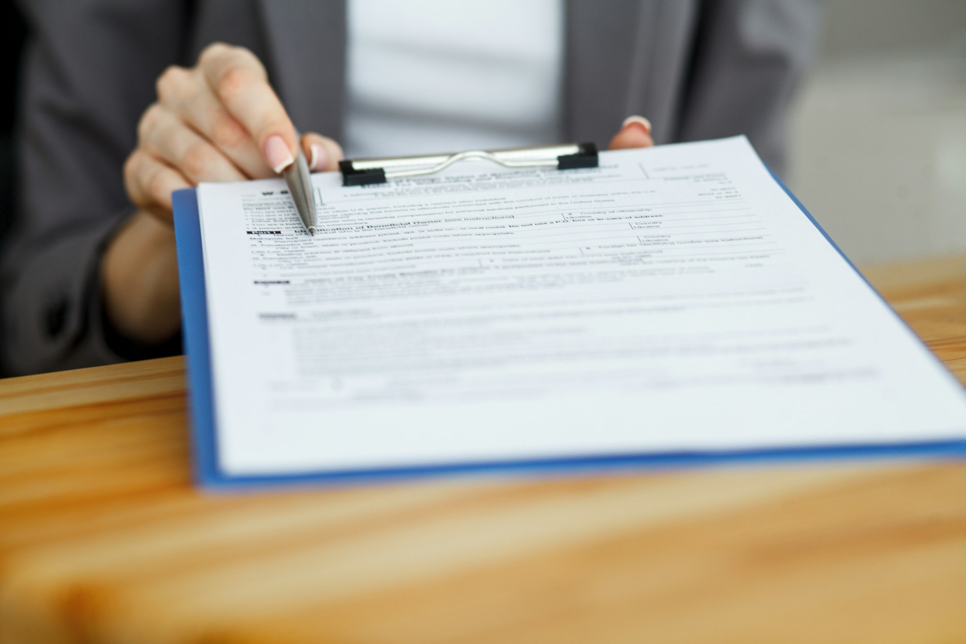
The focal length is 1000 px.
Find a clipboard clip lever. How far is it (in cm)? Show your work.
Position in the image: (445, 161)
Edges: (339, 170), (596, 153)
Size in the image = √((596 - 339)² + (170 - 153)²) = 258 px
Actual size ≈ 10.3 cm
Distance from the camera = focal length × actual size / size in the image = 1000 × 10.3 / 258 = 39.9 cm
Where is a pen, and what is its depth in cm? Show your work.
Position in the image: (301, 191)
Edges: (298, 146), (312, 234)
Size in the image = √((312 - 298)² + (234 - 146)²) = 89 px
Actual size ≈ 3.3 cm
Distance from the camera = focal length × actual size / size in the image = 1000 × 3.3 / 89 = 37.1 cm
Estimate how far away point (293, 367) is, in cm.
29.4
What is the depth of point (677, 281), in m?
0.327
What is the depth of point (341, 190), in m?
0.387
